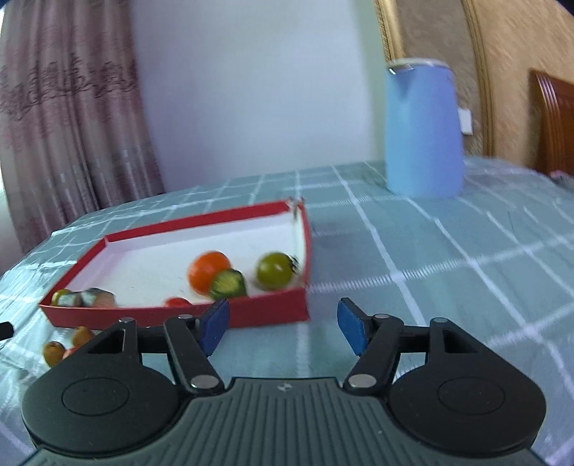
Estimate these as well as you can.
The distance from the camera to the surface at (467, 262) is 22.2 centimetres.
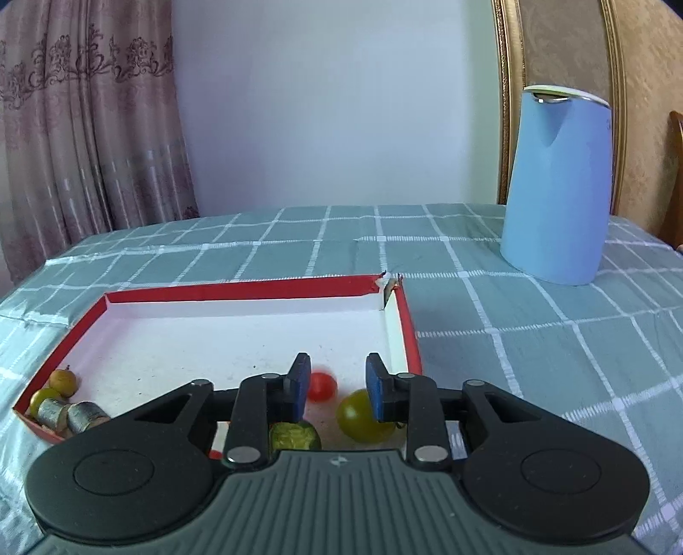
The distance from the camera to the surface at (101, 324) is 27.7 centimetres.
